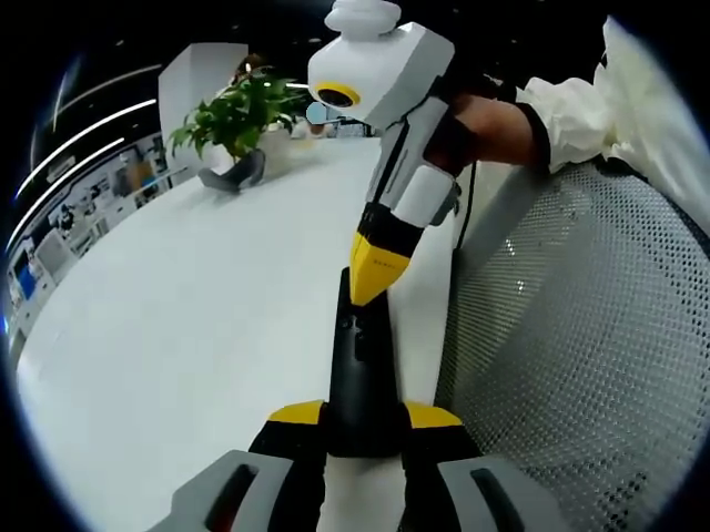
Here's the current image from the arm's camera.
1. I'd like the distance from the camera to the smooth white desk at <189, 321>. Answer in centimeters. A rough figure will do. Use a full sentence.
Relative to the camera, the smooth white desk at <189, 321> sits at a depth of 17 cm.
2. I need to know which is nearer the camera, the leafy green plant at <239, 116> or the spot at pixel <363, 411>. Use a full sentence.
Of the leafy green plant at <239, 116> and the spot at pixel <363, 411>, the one in front from the camera's view is the spot at pixel <363, 411>.
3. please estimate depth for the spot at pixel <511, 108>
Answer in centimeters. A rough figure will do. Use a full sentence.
The spot at pixel <511, 108> appears at a camera distance of 10 cm.
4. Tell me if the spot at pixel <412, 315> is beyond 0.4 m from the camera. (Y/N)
N.
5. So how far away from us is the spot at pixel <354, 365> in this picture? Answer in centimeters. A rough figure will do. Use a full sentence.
The range from the camera to the spot at pixel <354, 365> is 13 cm.
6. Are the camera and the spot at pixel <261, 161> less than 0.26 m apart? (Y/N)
N.
